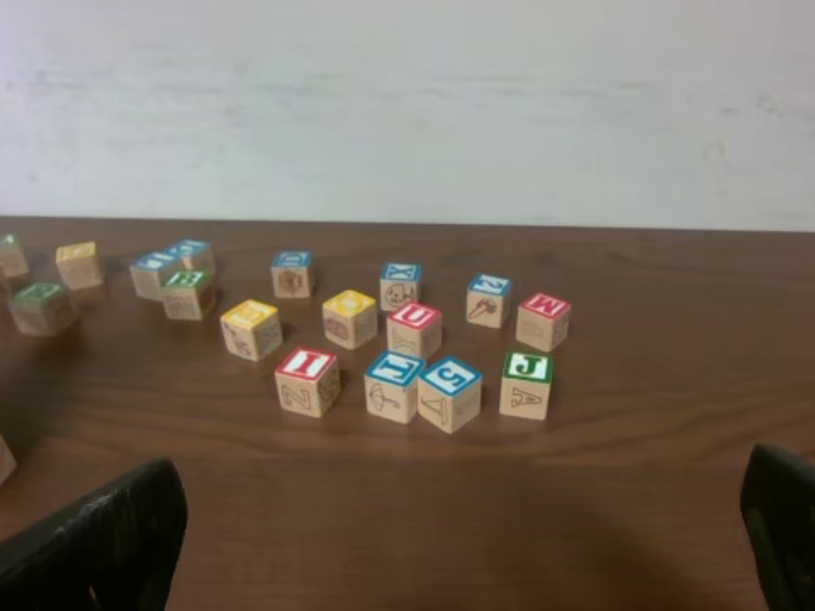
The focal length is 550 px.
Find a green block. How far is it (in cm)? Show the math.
Location: (530, 367)
Opposite edges: (505, 365), (552, 369)
Size in pixels = √((552 - 505)² + (369 - 365)²) = 47 px
True size ≈ 2.9 cm
Depth = focal length × true size / size in pixels = 550 × 2.9 / 47 = 33.9 cm
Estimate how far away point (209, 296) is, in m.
0.449
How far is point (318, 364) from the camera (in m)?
0.346
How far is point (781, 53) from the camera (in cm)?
53.6
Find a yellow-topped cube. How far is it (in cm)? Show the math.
Location: (348, 311)
Opposite edges: (349, 291), (349, 348)
Size in pixels = 348 - 291 = 57 px
True size ≈ 4.3 cm
Depth = focal length × true size / size in pixels = 550 × 4.3 / 57 = 41.5 cm
